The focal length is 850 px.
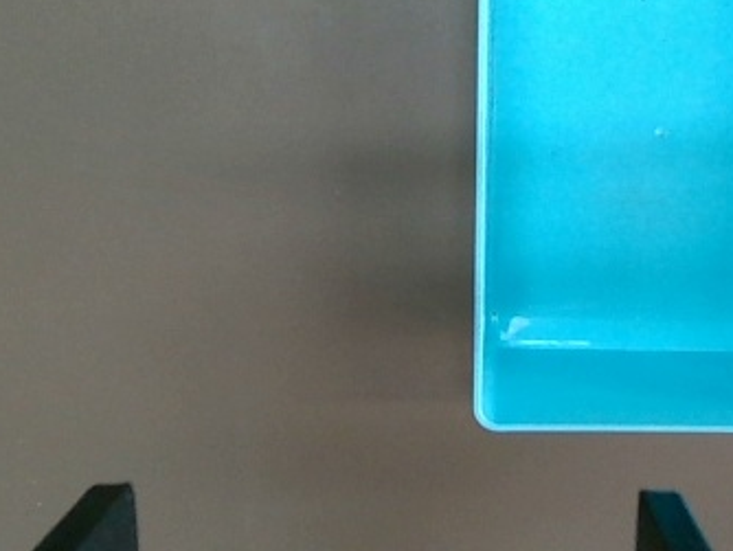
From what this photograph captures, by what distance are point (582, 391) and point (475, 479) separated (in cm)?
13.5

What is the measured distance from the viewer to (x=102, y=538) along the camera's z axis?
0.144 meters

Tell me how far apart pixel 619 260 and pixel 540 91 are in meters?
0.125

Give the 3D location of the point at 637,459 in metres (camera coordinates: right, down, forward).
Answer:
(0.193, 0.131, 0.601)

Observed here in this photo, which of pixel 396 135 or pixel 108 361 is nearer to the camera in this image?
pixel 396 135

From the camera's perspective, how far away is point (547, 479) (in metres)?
0.614

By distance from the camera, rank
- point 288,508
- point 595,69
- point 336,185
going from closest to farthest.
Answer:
point 595,69 → point 336,185 → point 288,508

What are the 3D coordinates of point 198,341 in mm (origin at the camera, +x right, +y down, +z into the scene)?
(-116, 45, 615)

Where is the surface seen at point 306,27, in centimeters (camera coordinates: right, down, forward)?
(-3.8, -15.9, 53.8)

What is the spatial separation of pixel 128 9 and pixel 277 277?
0.656 feet

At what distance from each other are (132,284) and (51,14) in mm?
186

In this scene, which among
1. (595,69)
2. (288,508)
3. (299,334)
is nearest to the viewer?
(595,69)

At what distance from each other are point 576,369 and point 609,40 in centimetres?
21.3

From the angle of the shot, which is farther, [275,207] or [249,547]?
[249,547]

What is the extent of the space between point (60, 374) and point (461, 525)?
1.013 feet

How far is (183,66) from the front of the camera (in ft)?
1.823

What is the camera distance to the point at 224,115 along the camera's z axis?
562mm

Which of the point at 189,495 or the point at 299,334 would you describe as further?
the point at 189,495

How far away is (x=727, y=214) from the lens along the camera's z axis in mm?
537

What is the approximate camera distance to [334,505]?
642 mm

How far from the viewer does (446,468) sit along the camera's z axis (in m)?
0.621

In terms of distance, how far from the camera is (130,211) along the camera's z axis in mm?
591

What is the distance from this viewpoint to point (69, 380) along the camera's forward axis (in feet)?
2.089
